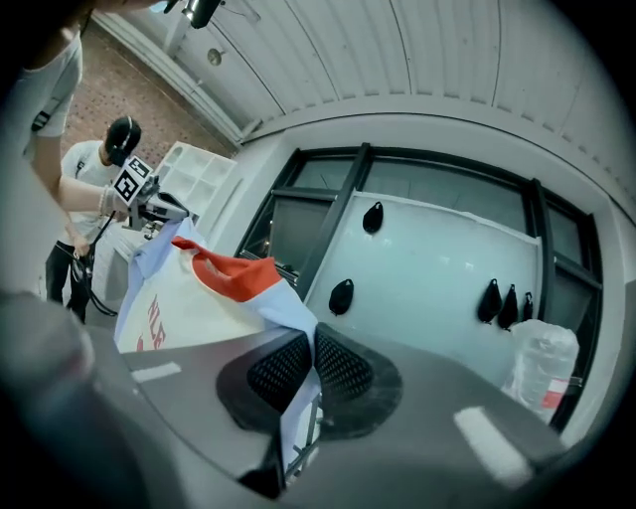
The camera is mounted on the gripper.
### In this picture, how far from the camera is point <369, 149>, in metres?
The camera is 1.277 metres from point <369, 149>.

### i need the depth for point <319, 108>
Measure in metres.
Depth: 1.306 metres.

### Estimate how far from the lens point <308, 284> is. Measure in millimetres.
Close to 1060 millimetres.

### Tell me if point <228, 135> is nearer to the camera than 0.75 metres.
no

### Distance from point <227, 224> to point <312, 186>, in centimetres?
101.0 centimetres

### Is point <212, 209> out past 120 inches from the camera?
no

